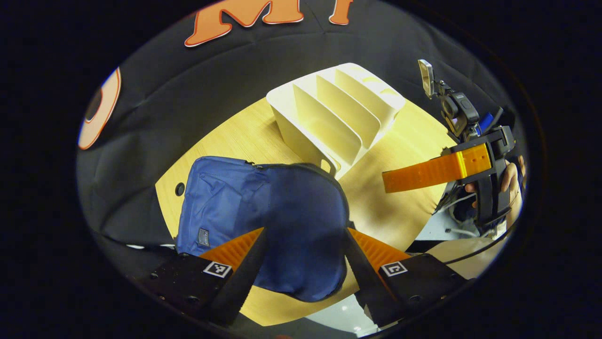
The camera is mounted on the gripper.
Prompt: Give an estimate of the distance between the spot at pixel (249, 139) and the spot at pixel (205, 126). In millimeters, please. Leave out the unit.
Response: 191

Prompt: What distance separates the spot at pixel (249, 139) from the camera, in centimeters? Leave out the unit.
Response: 46.8

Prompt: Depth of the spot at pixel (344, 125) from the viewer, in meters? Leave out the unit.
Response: 0.293

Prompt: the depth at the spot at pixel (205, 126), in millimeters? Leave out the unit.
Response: 451

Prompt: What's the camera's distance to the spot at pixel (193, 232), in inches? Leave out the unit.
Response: 9.9

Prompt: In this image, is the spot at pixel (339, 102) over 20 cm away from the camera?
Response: Yes

